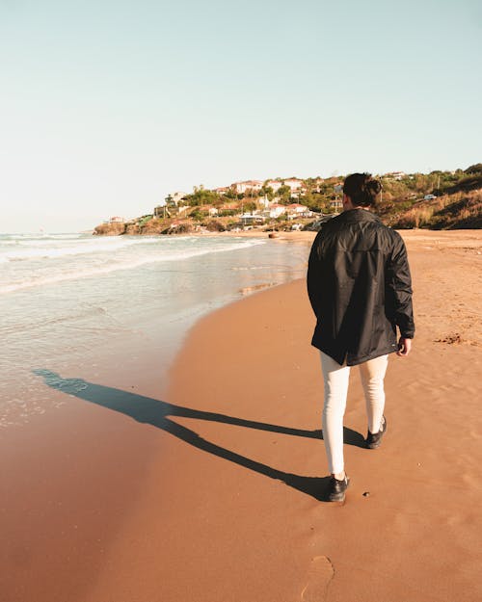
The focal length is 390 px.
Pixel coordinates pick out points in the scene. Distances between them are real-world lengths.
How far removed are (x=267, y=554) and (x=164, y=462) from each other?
3.84ft

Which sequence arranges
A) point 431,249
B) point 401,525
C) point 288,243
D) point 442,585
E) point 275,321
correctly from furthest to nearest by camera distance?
point 288,243 > point 431,249 > point 275,321 > point 401,525 > point 442,585

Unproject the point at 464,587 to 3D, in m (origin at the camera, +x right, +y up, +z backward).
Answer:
(1.02, -1.31, -1.80)

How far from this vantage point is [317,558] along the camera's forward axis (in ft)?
6.53

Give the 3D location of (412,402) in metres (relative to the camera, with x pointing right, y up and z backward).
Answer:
(1.61, -0.95, -3.70)

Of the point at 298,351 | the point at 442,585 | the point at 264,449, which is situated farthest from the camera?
the point at 298,351

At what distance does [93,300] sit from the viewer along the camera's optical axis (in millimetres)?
9562

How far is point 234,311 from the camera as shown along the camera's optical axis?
325 inches

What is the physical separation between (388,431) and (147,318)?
5.49 metres

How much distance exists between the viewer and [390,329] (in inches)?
99.9

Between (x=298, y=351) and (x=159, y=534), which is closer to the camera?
(x=159, y=534)

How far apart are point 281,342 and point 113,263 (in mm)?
15688

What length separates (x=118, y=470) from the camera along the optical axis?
2.86 meters

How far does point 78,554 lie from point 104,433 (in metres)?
1.35

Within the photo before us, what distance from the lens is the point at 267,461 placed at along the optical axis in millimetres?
2900

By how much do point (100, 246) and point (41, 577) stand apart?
4015cm

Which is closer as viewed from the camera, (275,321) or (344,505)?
(344,505)

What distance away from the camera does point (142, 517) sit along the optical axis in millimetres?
2365

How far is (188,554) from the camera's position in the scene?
2.06m

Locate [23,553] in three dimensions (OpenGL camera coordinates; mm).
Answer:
(-1165, -1354, -2109)

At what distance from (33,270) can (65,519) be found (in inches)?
662

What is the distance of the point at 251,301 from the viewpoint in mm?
9367

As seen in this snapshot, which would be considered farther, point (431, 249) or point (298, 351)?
point (431, 249)
